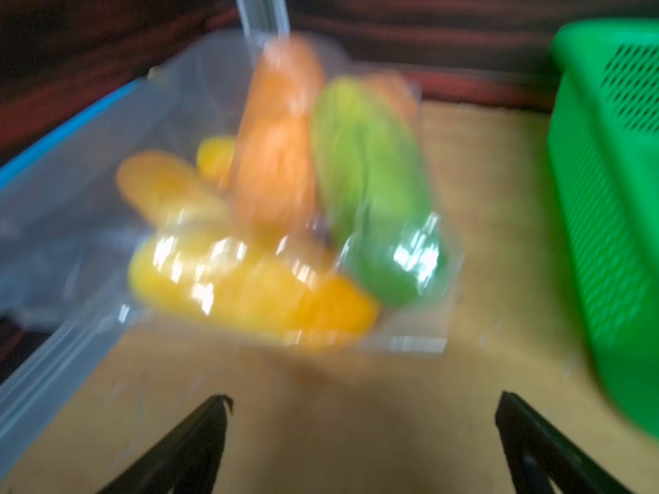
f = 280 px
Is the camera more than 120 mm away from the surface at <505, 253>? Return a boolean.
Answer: true
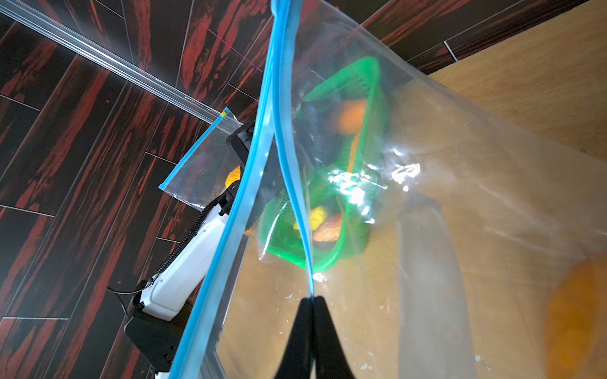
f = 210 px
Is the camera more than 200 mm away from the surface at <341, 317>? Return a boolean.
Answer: true
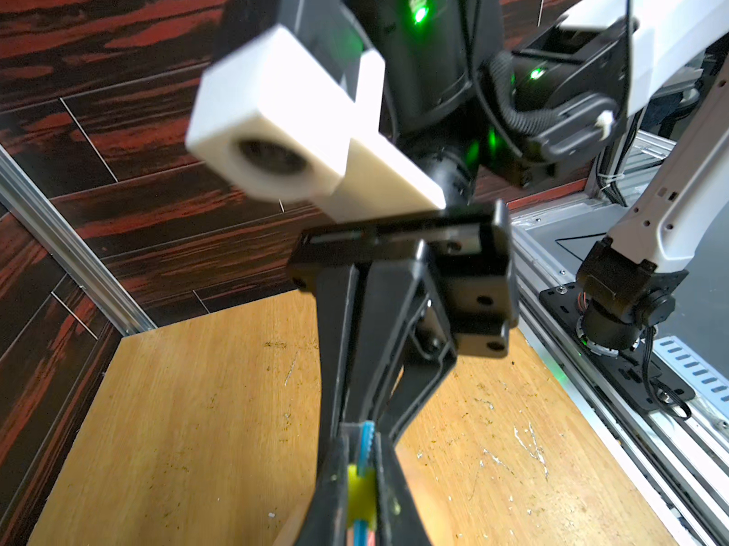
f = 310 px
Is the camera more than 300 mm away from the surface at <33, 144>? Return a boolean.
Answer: true
